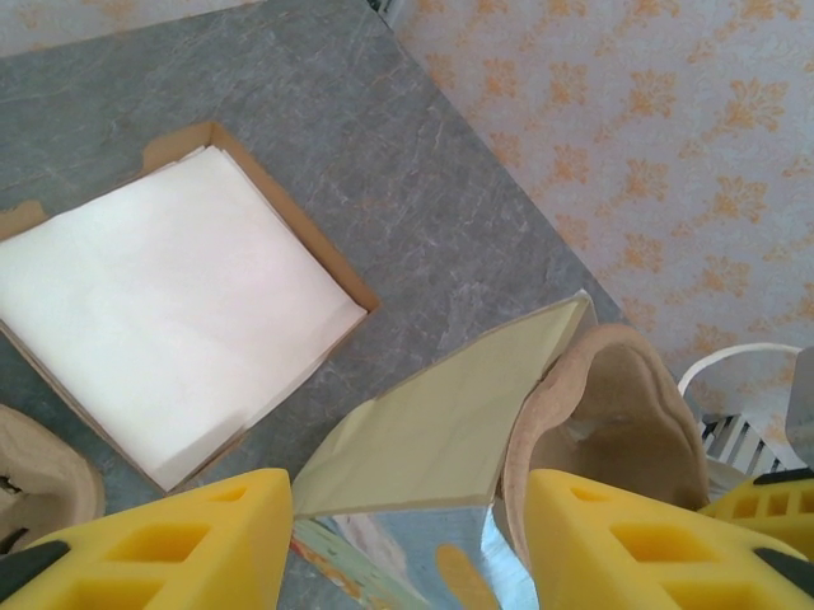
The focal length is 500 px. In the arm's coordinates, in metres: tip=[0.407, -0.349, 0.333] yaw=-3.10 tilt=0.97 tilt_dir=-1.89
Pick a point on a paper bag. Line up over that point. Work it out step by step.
Paper bag: at (397, 502)
Where the gripper would land: (208, 523)
Offset right in the picture: about 0.043 m
Offset up in the picture: about 0.003 m
Picture right, in the arm's axes = (cos(yaw), sin(yaw)) = (cos(-3.10), sin(-3.10)) = (-0.999, -0.042)
Picture up, in the arm's axes = (-sin(yaw), cos(yaw)) = (0.042, -0.999)
Move = offset right * picture right + offset up * picture up = 0.043 * (-0.999, -0.042) + 0.003 * (0.042, -0.999) = (-0.043, -0.005) m
Goal = tip + move = (0.407, -0.349) + (-0.043, -0.005) = (0.364, -0.354) m
Distance to move = sqrt((-0.043)^2 + (-0.005)^2) = 0.043 m
Lined up to begin with (within 0.02 m)? 0.043 >= 0.02, so no
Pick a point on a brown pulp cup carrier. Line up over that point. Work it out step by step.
Brown pulp cup carrier: at (608, 420)
Where the gripper would land: (208, 523)
Offset right in the picture: about 0.137 m
Offset up in the picture: about 0.038 m
Picture right, in the arm's axes = (cos(yaw), sin(yaw)) = (cos(-3.10), sin(-3.10)) = (-0.999, -0.042)
Picture up, in the arm's axes = (-sin(yaw), cos(yaw)) = (0.042, -0.999)
Move = offset right * picture right + offset up * picture up = 0.137 * (-0.999, -0.042) + 0.038 * (0.042, -0.999) = (-0.135, -0.044) m
Goal = tip + move = (0.407, -0.349) + (-0.135, -0.044) = (0.272, -0.393) m
Distance to move = sqrt((-0.135)^2 + (-0.044)^2) = 0.142 m
Lined up to begin with (within 0.02 m)? 0.142 >= 0.02, so no
